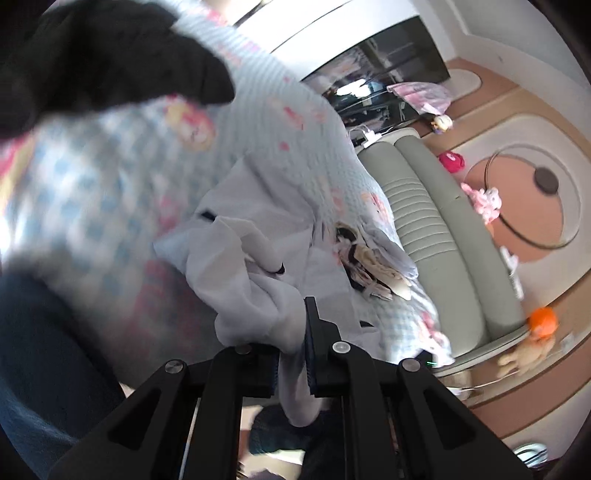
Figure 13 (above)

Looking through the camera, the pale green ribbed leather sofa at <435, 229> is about 38.2 inches away.
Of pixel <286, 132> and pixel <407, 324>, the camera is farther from pixel <286, 132>.
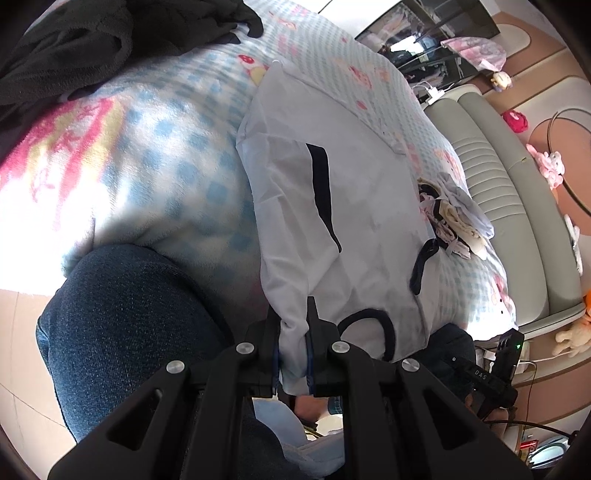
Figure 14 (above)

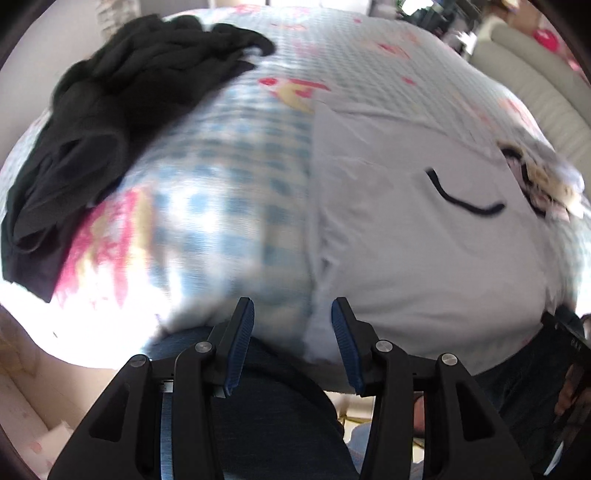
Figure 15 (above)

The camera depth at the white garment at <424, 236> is 6.4 inches.
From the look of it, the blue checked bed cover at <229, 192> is 6.0 inches from the camera.
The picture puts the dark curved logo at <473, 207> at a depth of 7.5 inches.
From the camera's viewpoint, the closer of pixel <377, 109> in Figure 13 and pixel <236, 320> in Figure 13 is pixel <236, 320> in Figure 13.
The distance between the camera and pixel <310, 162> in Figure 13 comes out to 27.3 inches.
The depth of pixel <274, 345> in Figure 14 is 3.3 inches.
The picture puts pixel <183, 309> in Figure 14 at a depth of 4.5 inches.
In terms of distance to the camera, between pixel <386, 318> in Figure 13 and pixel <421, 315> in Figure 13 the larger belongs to pixel <421, 315> in Figure 13.
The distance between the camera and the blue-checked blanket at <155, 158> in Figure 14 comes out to 5.2 inches.
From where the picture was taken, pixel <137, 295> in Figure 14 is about 3.8 inches away.
